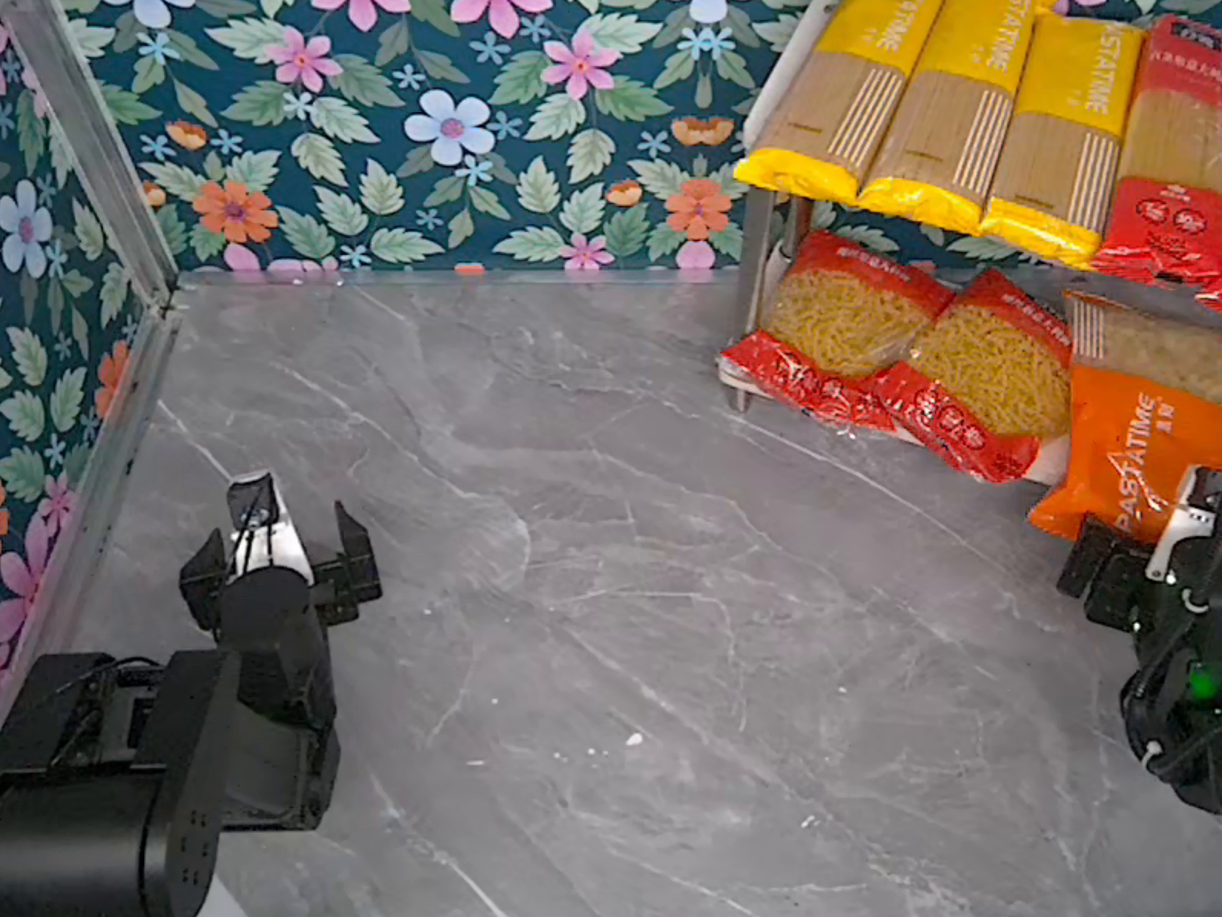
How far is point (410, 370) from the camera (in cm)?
115.6
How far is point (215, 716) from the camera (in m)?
0.537
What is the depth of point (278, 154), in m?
1.147
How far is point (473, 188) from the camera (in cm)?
118.1
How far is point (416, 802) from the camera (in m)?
0.886
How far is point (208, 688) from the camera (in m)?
0.528
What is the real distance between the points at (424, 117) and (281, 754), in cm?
65.0
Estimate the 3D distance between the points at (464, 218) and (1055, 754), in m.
0.772
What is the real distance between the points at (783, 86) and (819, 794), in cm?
55.4
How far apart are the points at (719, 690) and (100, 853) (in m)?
0.564
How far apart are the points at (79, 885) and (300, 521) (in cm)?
59.3
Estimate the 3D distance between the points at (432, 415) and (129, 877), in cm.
68.3
